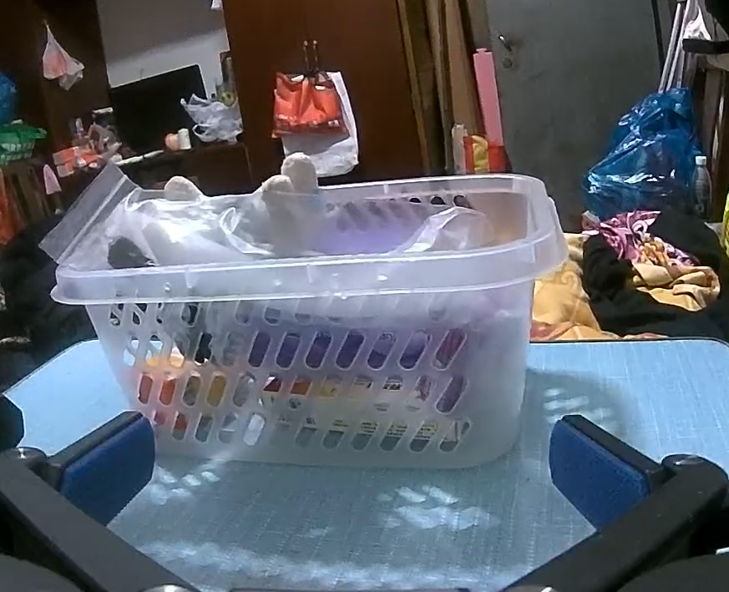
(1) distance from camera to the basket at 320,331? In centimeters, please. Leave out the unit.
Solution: 30.7
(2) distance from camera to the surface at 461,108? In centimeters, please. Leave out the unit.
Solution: 266.1
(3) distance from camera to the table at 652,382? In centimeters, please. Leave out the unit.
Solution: 38.4
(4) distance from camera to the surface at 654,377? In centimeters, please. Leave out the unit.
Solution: 38.9
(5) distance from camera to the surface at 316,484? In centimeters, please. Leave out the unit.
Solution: 33.5
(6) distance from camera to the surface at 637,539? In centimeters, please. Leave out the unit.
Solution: 6.8
